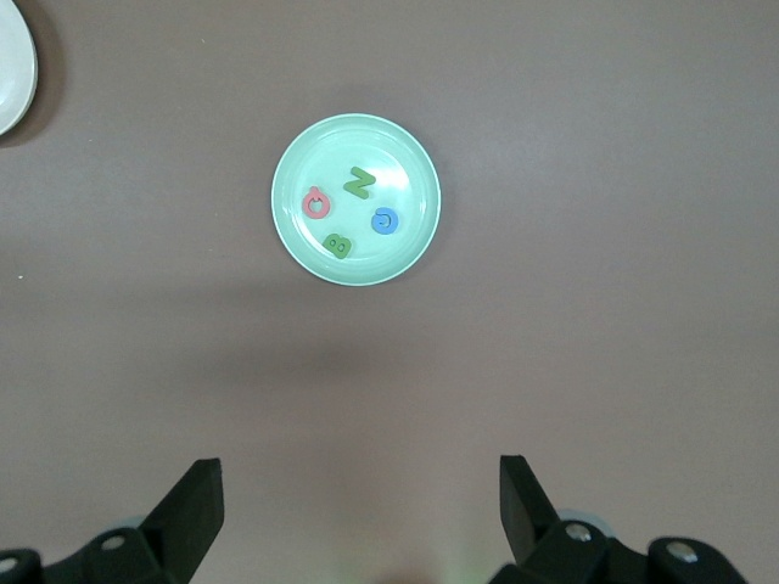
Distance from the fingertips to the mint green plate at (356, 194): 44.5 cm.
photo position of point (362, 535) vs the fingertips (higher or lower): Lower.
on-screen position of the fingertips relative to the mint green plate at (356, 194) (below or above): Below.
